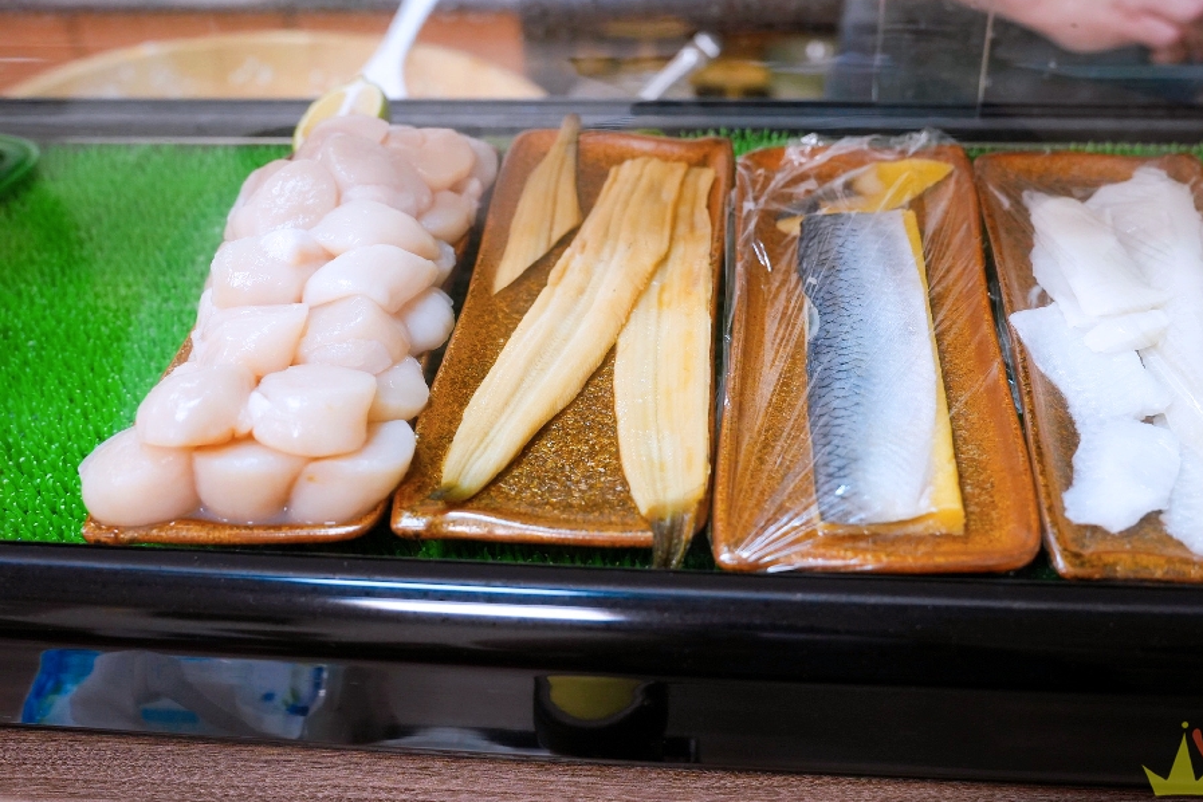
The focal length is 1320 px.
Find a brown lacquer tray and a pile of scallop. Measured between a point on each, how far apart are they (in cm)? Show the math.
Brown lacquer tray: at (781, 386), depth ≈ 59.0 cm
Pile of scallop: at (305, 337), depth ≈ 56.6 cm
Difference in the image plane ≈ 20.7 cm
Depth difference = 59.0 − 56.6 = 2.4 cm
Straight-line distance = √(difference in the image plane² + depth difference²) = √(20.7² + 2.4²) = 20.8 cm
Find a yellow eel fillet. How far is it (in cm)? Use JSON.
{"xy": [671, 380], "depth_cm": 58.8}
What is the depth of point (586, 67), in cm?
79.8
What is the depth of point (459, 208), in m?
0.67
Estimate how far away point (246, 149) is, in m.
0.75
